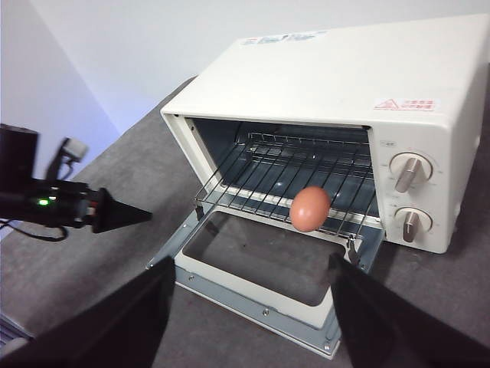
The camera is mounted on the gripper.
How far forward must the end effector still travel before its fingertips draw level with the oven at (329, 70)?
0.310 metres
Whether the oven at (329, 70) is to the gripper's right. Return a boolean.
True
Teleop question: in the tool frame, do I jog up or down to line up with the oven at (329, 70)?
Up
